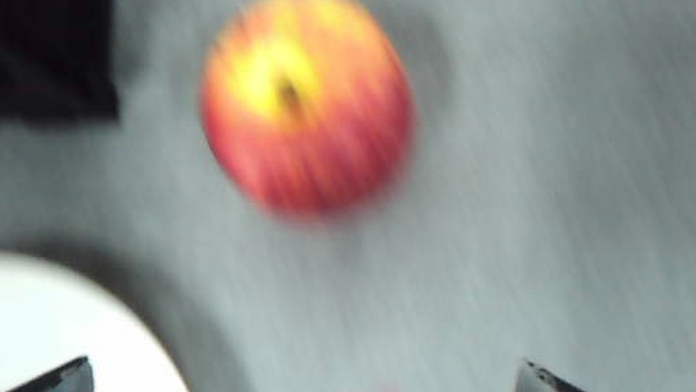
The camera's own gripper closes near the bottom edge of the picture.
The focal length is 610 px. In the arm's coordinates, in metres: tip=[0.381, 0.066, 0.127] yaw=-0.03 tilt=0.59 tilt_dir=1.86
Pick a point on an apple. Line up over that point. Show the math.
Apple: at (307, 98)
Spot straight below the gripper: (372, 373)
Offset right in the picture ≈ -0.013 m
Offset up in the picture ≈ 0.086 m
Picture right, in the arm's axes = (cos(yaw), sin(yaw)) = (cos(-0.03), sin(-0.03)) = (1.000, -0.030)
Picture up, in the arm's axes = (-sin(yaw), cos(yaw)) = (0.030, 1.000)
Move = offset right × picture right + offset up × picture up = -0.013 × (1.000, -0.030) + 0.086 × (0.030, 1.000) = (-0.010, 0.086) m
New position = tip + move = (0.381, 0.066) + (-0.010, 0.086) = (0.371, 0.152) m
Length of the move = √((-0.010)² + 0.086²) = 0.087 m
Lined up already (within 0.02 m)? 0.087 ≥ 0.02, so no
